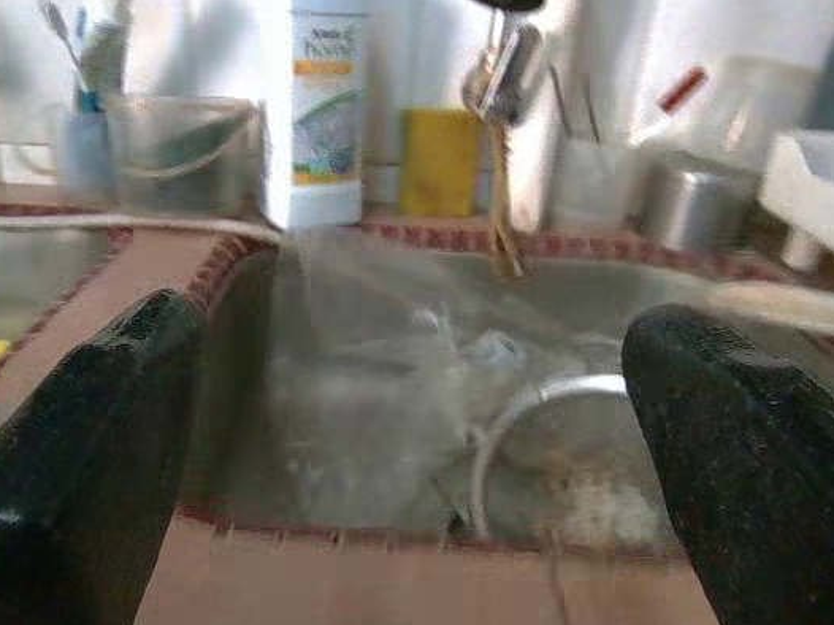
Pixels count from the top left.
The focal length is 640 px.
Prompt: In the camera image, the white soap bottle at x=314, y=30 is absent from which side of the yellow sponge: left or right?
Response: Right

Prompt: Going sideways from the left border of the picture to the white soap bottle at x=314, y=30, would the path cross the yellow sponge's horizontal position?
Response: No

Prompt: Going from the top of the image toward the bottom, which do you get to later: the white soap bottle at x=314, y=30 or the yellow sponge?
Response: The yellow sponge

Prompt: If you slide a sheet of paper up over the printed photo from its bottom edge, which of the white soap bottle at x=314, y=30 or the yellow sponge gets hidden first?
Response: The yellow sponge

